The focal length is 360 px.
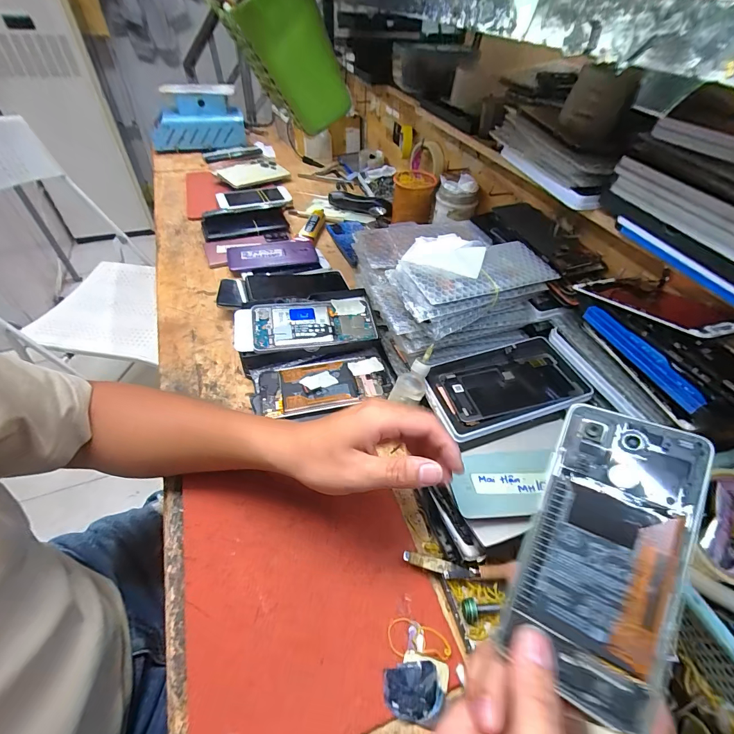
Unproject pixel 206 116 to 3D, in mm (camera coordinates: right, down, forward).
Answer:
(-399, -621, 886)

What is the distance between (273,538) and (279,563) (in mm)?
22

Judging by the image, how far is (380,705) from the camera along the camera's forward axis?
0.856 ft

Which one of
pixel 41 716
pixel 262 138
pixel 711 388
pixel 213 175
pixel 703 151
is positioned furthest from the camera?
pixel 262 138

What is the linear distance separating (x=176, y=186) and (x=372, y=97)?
1.745 ft

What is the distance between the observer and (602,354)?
407 mm

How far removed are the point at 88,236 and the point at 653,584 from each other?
2062mm

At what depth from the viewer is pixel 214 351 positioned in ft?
1.605

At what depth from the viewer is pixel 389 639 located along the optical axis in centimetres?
28.7

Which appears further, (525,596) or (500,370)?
(500,370)

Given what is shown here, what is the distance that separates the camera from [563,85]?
500 millimetres

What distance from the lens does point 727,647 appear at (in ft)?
0.801

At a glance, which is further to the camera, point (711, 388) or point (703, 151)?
point (711, 388)

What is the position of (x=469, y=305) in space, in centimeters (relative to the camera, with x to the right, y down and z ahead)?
(11.2, -6.8, 39.3)

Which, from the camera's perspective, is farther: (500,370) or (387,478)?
(500,370)

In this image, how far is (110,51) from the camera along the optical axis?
1422 millimetres

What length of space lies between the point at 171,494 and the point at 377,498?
206mm

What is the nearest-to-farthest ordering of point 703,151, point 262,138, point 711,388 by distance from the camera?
point 703,151 → point 711,388 → point 262,138

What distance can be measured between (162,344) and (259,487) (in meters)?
0.265

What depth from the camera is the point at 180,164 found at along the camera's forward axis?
865 mm

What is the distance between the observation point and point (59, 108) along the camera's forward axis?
124.6 centimetres

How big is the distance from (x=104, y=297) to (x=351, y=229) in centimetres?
72.9

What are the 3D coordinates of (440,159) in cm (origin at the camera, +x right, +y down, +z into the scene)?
(15.0, -42.5, 73.2)
